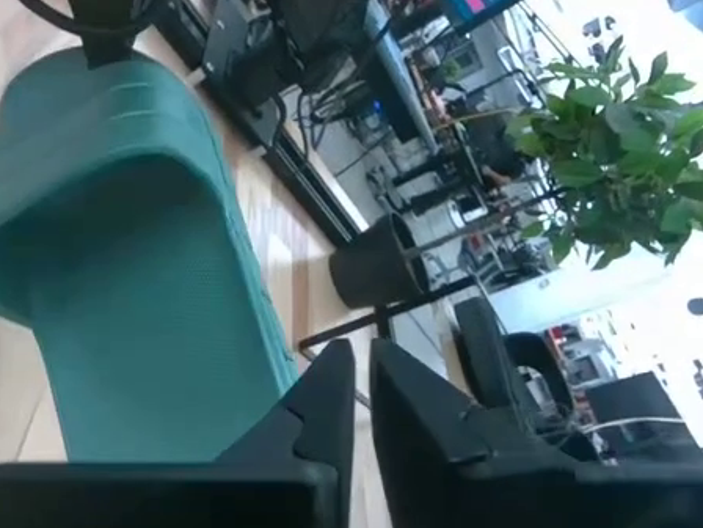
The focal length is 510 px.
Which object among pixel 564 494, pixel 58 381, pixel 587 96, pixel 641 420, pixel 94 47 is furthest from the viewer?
pixel 641 420

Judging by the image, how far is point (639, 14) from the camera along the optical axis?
3749mm

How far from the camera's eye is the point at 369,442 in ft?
1.880

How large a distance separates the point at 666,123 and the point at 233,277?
46.1cm

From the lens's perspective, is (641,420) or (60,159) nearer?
(60,159)

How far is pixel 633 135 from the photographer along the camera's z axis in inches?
19.39

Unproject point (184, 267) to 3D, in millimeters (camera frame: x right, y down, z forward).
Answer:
(-63, 1, 188)

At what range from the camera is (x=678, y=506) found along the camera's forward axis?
38mm

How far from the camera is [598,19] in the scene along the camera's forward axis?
3.926m

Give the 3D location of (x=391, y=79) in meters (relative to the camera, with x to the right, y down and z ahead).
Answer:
(0.077, -0.366, 1.027)

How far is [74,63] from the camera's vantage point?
233 mm

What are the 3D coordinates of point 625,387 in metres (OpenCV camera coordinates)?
(1.650, 0.747, 3.203)

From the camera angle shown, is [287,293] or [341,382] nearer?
[341,382]

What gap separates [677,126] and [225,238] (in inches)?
18.24

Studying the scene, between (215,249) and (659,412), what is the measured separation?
3.482 metres

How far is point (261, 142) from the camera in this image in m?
0.569

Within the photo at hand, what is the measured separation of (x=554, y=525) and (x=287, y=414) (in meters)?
0.039

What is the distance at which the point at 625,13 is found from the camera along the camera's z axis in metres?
3.817

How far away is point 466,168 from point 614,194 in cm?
398.3

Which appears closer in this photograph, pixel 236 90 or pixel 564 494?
pixel 564 494

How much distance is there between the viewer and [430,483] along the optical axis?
68mm

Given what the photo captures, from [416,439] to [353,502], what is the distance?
45.7cm

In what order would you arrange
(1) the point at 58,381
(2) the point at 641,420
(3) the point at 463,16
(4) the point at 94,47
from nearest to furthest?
(1) the point at 58,381 → (4) the point at 94,47 → (3) the point at 463,16 → (2) the point at 641,420
